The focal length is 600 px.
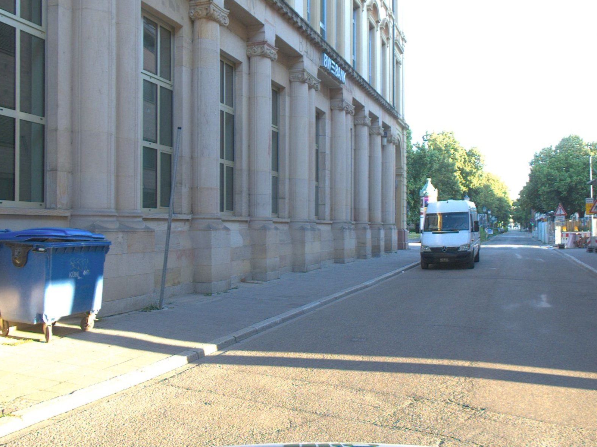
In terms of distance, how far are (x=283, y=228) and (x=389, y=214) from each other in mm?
14447

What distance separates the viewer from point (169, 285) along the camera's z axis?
460 inches

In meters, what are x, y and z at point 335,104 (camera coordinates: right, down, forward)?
(1.42, -4.31, 22.76)

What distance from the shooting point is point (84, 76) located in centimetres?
937

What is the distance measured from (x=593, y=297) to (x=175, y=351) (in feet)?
32.7

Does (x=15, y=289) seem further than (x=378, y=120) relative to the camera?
No

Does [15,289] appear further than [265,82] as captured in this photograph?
No

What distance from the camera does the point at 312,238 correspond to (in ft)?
61.9

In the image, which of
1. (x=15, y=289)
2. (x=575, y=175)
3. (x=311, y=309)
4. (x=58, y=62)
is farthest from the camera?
(x=575, y=175)

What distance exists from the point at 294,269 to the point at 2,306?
37.1ft

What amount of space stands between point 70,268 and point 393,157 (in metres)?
25.6

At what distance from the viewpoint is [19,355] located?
6.92 meters

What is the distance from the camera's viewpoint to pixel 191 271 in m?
12.6

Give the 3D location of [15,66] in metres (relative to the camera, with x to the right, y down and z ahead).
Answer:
(-4.08, -2.16, 8.70)

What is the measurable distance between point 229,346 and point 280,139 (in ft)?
36.0

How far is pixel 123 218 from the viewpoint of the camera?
10045 millimetres

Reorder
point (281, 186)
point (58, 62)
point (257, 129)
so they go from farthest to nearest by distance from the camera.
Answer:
point (281, 186) → point (257, 129) → point (58, 62)

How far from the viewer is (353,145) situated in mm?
26061

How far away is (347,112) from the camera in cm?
2331

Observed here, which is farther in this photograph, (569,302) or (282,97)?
(282,97)

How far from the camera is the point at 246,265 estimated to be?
596 inches

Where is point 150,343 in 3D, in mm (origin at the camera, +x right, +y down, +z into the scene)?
(-1947, 1504, 7925)

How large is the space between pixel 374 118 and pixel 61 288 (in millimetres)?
22774
